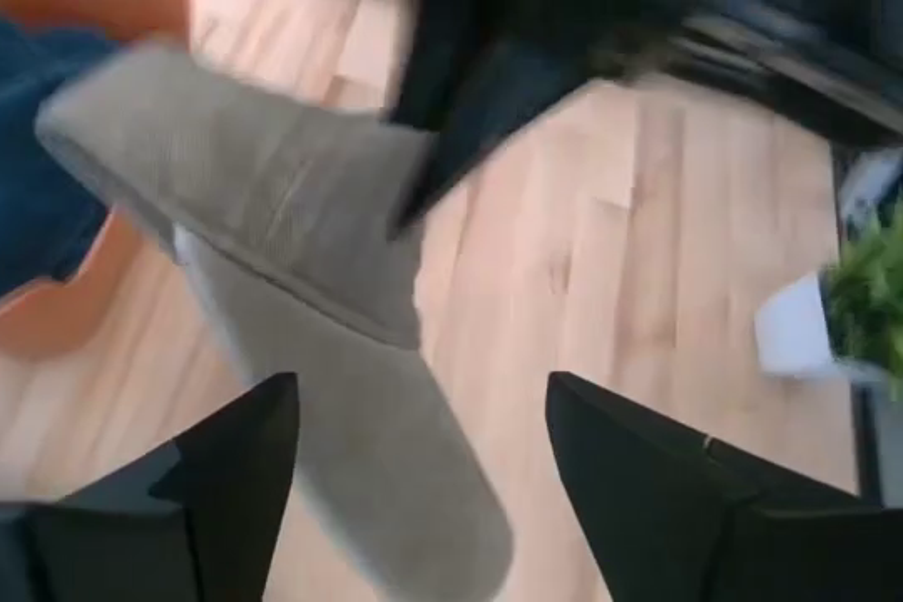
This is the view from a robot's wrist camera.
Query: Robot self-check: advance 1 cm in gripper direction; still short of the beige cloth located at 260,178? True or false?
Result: true
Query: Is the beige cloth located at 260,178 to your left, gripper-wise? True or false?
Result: true
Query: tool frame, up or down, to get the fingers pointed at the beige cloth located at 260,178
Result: up
